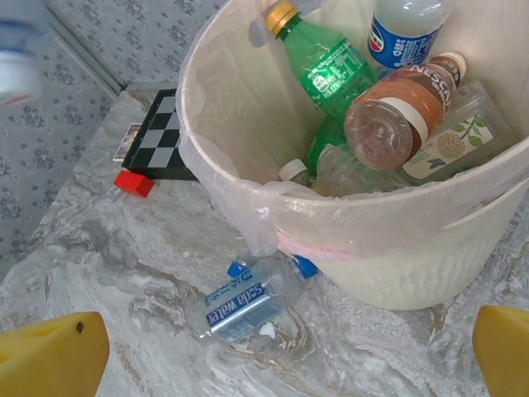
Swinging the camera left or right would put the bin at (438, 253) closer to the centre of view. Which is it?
right
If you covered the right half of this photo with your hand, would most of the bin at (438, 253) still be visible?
no
